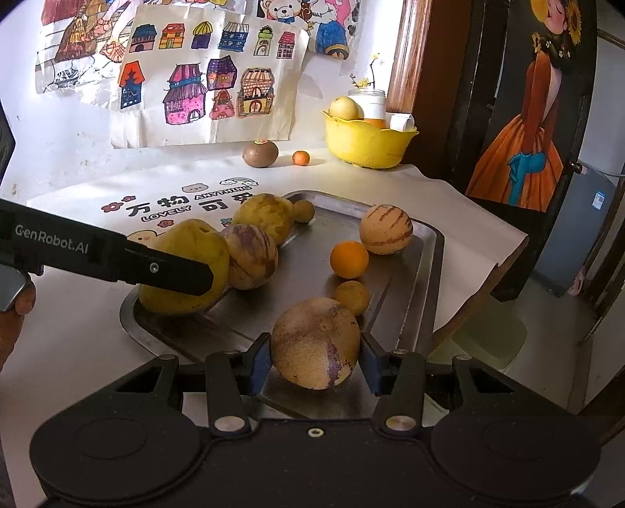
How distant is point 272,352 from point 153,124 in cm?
46.8

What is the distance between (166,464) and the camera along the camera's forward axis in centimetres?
4.0

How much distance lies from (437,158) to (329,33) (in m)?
0.46

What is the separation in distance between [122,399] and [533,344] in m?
1.54

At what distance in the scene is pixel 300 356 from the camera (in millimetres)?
114

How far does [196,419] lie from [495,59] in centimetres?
103.3

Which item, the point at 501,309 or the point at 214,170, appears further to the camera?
the point at 501,309

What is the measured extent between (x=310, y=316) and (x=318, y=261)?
153 mm

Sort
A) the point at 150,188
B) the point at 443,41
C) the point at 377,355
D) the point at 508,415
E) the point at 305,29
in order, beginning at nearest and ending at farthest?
the point at 508,415 → the point at 377,355 → the point at 150,188 → the point at 305,29 → the point at 443,41

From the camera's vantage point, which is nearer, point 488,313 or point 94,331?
point 94,331

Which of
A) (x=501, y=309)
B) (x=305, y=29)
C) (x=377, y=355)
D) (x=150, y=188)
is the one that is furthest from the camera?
(x=501, y=309)

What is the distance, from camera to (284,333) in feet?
0.40

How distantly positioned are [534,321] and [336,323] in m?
1.62

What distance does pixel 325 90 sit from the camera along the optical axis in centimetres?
57.6

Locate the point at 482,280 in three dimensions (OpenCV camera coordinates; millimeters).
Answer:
(181, 12, 282)

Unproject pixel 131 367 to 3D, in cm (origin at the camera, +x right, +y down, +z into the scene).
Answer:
(-11.6, 6.1, 15.0)

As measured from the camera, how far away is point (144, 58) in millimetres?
315

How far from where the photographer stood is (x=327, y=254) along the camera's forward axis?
0.938 ft

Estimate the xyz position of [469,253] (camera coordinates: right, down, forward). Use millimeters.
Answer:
(188, -20, 323)

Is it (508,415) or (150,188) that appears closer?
(508,415)

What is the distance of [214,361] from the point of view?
85 mm

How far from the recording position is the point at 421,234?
1.105ft

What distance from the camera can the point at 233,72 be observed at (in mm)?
427
